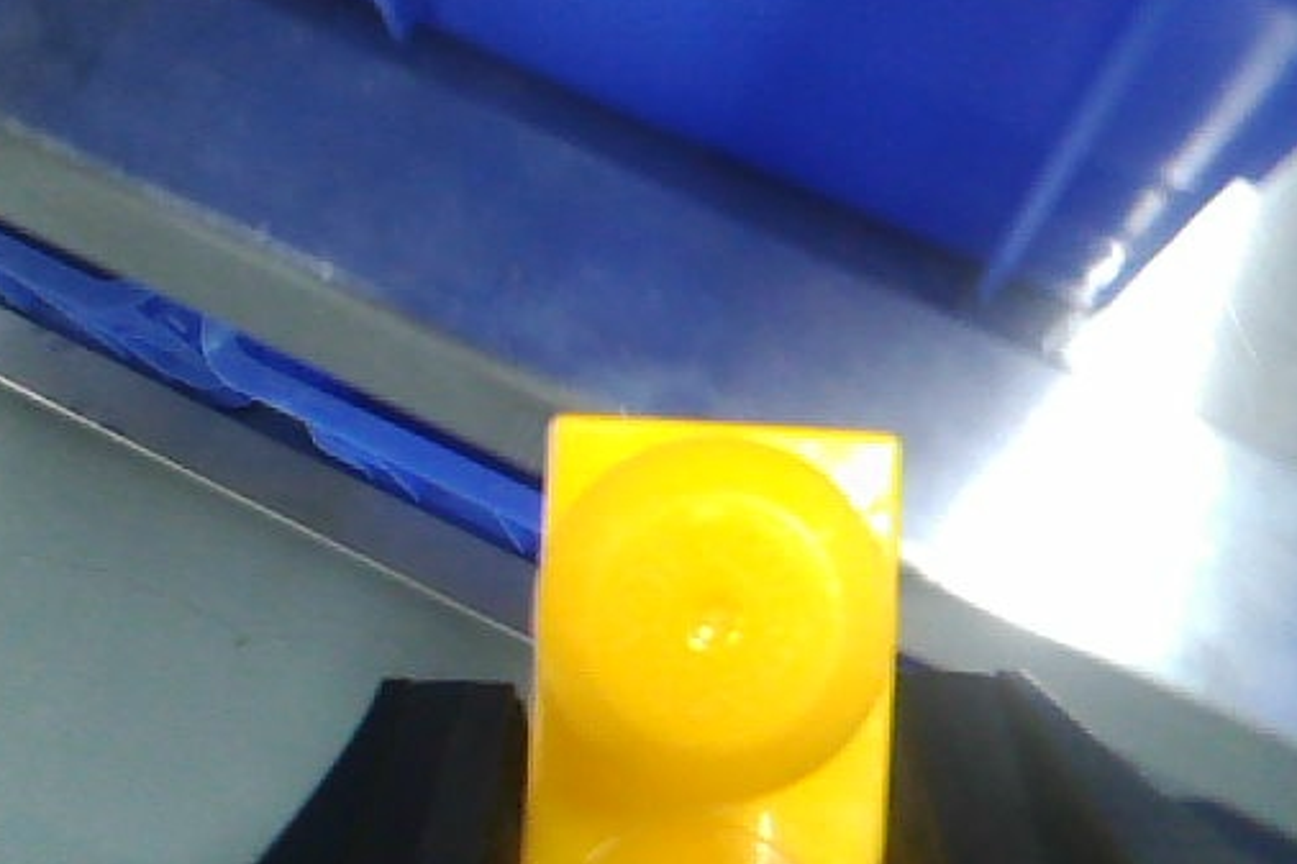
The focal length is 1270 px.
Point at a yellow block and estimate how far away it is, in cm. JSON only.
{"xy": [716, 734], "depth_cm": 9.2}
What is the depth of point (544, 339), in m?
0.188
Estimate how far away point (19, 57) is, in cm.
19.6
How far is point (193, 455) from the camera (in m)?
0.704
